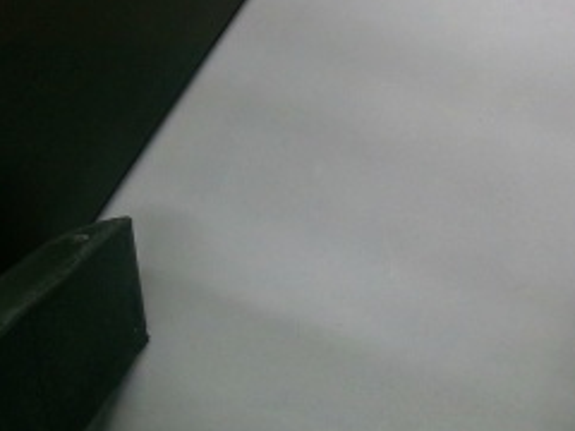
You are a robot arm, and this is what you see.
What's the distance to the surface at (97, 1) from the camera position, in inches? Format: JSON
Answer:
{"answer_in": 4.2}
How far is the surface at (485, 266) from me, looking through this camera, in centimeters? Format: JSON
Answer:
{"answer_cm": 11.4}
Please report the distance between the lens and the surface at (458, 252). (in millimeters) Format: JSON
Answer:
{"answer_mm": 116}
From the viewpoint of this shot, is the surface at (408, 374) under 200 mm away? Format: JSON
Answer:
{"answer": true}
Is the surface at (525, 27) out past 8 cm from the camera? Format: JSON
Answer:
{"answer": true}
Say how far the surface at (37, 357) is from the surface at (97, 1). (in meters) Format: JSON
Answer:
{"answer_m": 0.072}
